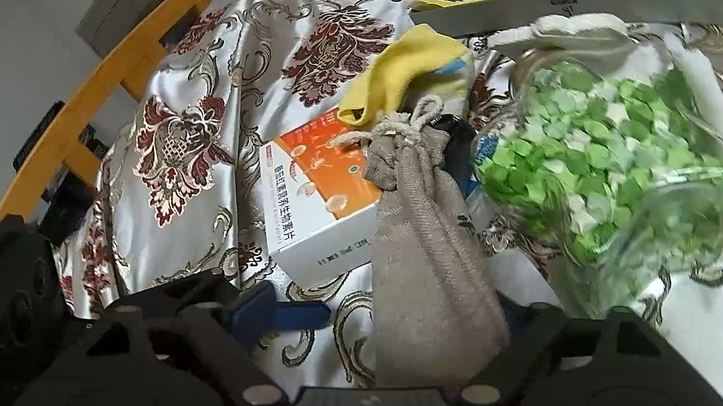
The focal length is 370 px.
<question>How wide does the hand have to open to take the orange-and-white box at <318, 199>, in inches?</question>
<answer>The orange-and-white box at <318, 199>: about 2.8 inches.</answer>
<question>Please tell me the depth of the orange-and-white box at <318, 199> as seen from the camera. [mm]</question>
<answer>Roughly 231 millimeters.</answer>
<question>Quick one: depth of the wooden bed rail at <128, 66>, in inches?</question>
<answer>Around 22.0 inches.</answer>
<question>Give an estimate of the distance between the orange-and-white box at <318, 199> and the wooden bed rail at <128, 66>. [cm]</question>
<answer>About 58.9 centimeters apart.</answer>
